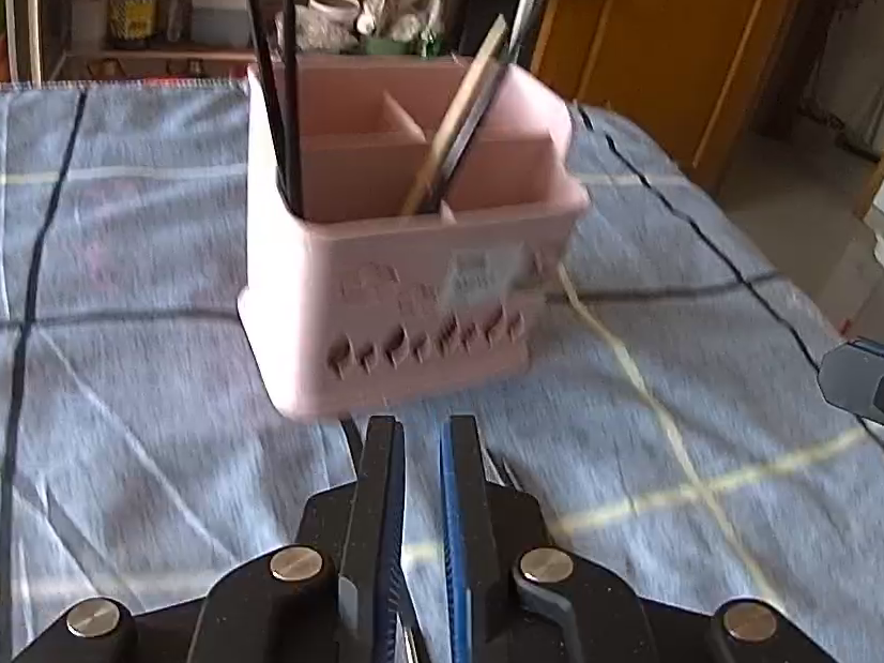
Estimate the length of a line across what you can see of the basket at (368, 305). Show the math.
Physical size ≈ 17.2 cm
Edge pixels: (408, 399), (421, 60)
Size in the image = √((421 - 408)² + (399 - 60)²) = 339 px
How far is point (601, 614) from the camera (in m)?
0.069
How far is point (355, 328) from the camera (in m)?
0.288
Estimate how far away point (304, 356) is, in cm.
28.9
